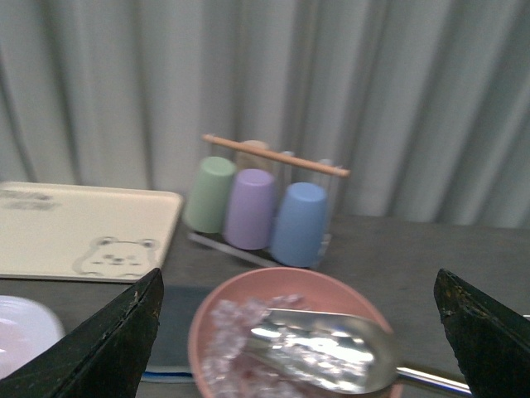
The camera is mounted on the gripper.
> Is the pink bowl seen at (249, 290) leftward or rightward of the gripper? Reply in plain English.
Relative to the gripper, the pink bowl seen at (249, 290) is on the left.
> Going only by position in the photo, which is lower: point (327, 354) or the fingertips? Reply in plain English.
In the photo, point (327, 354) appears lower than the fingertips.
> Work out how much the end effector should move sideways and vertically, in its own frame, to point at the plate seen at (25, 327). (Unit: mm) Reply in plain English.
The sideways and vertical offset from the gripper's axis to the plate seen at (25, 327) is 291 mm to the left and 250 mm down.
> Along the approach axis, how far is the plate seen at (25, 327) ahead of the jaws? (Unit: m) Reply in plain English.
Along the tool axis, the plate seen at (25, 327) sits beyond the tool tip by 0.182 m.
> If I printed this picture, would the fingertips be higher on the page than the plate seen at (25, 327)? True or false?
True.
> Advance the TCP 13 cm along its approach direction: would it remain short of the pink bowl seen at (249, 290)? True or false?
true
